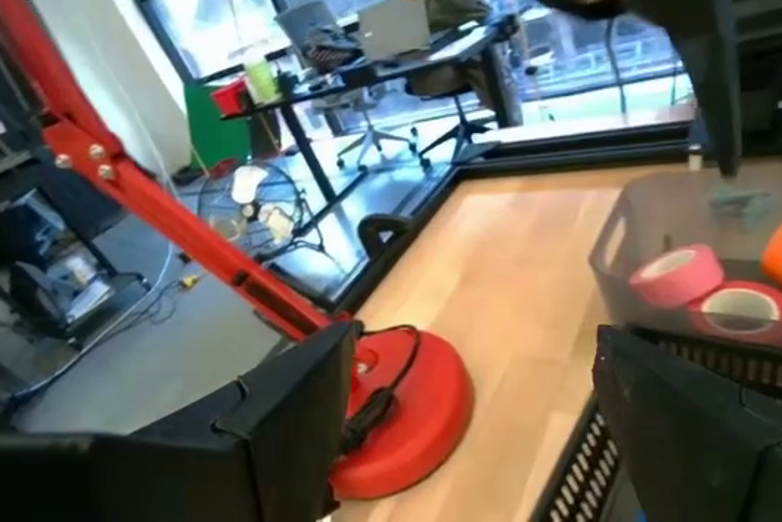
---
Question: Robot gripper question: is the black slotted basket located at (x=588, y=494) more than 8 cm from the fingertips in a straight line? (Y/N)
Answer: Y

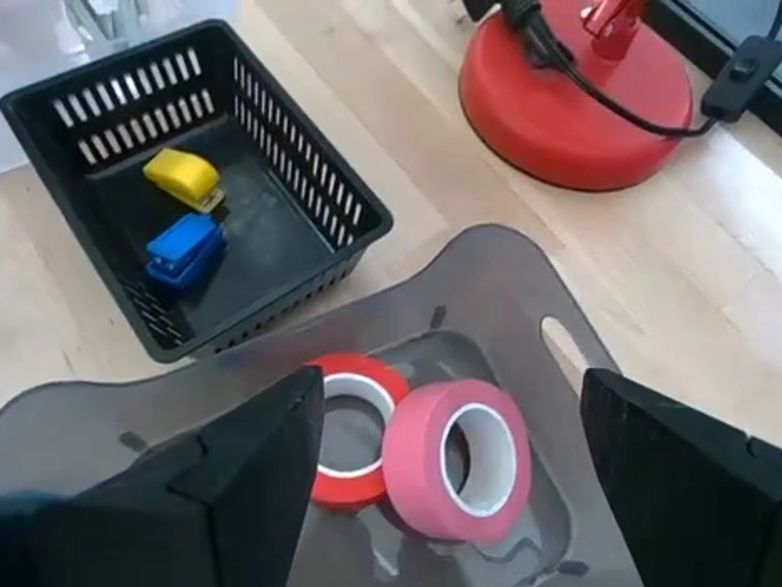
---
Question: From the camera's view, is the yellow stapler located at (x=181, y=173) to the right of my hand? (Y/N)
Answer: N

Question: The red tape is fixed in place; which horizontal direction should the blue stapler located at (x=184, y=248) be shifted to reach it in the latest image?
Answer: Right

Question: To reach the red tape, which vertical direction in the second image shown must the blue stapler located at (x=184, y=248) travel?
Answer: Down

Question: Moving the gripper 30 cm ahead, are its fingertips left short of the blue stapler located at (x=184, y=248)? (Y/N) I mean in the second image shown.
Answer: N

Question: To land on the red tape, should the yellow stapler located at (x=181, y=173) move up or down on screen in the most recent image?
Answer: Down

